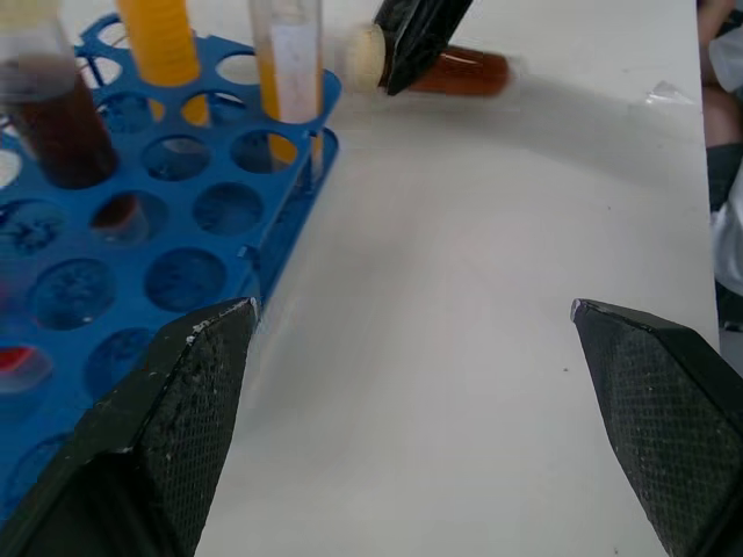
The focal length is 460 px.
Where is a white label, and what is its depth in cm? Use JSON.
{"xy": [295, 41], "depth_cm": 18.2}
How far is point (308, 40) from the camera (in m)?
0.18
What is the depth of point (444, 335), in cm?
21.4
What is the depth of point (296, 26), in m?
0.18
